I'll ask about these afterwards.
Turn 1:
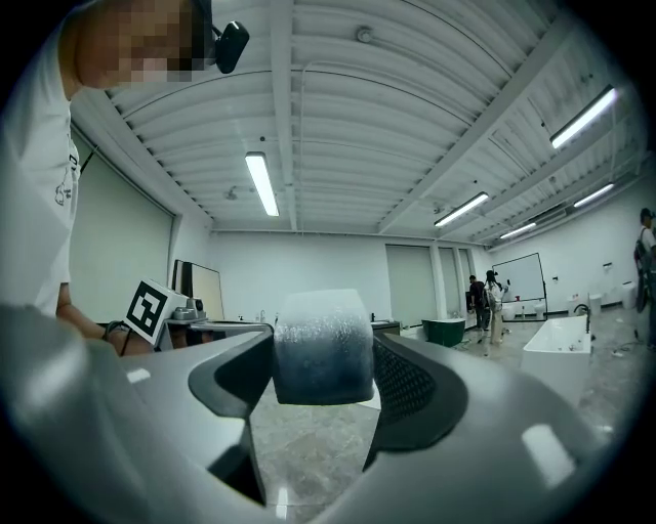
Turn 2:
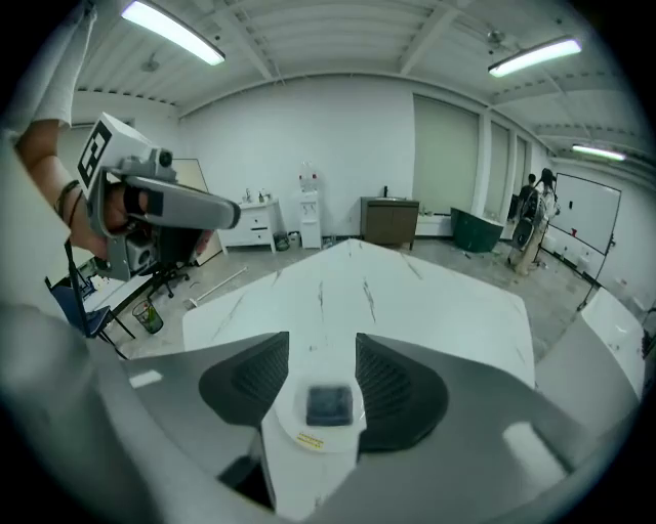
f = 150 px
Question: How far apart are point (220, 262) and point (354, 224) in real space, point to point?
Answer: ~8.1 feet

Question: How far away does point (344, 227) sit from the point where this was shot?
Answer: ~9.1 feet

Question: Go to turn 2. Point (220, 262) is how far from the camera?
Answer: ~7.9 feet

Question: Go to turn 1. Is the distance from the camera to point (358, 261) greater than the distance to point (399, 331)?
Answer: yep

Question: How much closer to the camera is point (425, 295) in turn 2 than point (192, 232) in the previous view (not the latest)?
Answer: 7.1 feet

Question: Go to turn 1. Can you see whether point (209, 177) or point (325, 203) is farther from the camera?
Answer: point (325, 203)

